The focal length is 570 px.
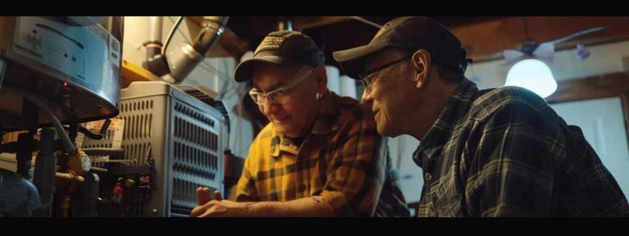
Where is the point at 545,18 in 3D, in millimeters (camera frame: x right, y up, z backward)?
(1265, 546, -3143)

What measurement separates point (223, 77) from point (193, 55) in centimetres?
73

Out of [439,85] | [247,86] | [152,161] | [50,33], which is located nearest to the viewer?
[50,33]

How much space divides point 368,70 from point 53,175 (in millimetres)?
710

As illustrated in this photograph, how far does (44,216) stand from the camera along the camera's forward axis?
3.43 ft

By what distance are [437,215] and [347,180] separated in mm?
484

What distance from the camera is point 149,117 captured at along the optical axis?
60.2 inches

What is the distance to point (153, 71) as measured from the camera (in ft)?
6.93

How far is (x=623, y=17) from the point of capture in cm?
314

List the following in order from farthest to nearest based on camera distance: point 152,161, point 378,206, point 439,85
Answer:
point 378,206 > point 152,161 > point 439,85

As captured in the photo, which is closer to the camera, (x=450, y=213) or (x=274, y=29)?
(x=450, y=213)

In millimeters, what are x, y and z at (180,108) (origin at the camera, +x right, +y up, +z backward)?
(-371, 26, -1597)

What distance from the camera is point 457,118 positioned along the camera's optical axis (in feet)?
3.88

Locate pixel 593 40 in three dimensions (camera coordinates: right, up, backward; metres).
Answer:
(1.75, 0.49, -3.62)

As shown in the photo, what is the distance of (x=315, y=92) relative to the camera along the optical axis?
72.7 inches

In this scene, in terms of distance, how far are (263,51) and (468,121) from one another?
34.9 inches

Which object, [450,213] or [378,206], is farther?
[378,206]

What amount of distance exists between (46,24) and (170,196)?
617mm

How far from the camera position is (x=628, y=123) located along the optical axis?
3.53 m

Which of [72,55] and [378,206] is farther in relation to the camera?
[378,206]

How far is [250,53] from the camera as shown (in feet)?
9.64

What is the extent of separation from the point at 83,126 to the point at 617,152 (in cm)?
324

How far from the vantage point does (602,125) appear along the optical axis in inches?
143
